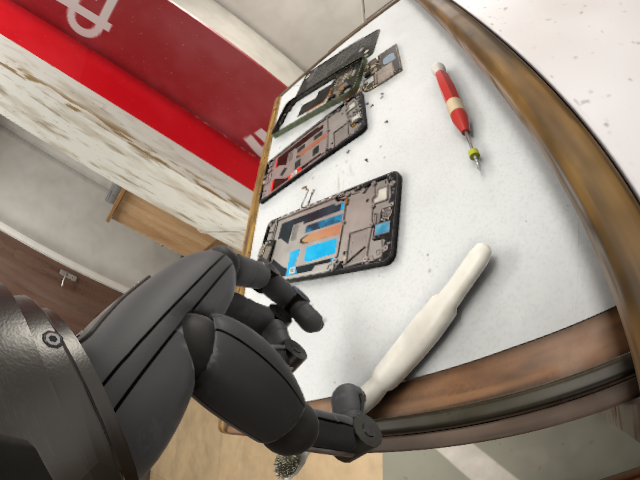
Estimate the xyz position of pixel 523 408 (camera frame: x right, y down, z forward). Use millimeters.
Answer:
(86, 71, 108)

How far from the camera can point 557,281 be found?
123mm

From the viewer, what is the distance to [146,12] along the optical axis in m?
0.68

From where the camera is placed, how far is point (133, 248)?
2.61 metres

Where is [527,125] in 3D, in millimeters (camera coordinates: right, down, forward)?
(80, -44, 104)

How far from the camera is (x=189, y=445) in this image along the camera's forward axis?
162.5cm

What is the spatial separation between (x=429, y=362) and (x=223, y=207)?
89.7cm

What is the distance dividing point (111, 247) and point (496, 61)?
2995 millimetres

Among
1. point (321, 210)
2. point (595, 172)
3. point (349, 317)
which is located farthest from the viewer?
point (321, 210)

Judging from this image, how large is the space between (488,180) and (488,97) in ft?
0.24

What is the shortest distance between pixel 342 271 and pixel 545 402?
0.15 m

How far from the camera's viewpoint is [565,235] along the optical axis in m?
0.13

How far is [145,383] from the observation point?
0.178 ft

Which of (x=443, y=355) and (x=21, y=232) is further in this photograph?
(x=21, y=232)

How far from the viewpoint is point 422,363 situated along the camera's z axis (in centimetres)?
15.7

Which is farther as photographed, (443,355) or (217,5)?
(217,5)

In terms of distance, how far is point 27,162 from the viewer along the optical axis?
2.01 metres

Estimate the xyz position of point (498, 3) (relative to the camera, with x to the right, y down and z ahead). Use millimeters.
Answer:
(96, -127, 126)

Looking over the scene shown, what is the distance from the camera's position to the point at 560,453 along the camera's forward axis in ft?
1.69

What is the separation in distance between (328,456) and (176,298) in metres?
1.18

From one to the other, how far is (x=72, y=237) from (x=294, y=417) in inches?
115.60

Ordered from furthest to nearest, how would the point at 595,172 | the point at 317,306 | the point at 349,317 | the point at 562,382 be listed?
the point at 317,306 > the point at 349,317 > the point at 562,382 > the point at 595,172

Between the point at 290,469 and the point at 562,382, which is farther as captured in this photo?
the point at 290,469
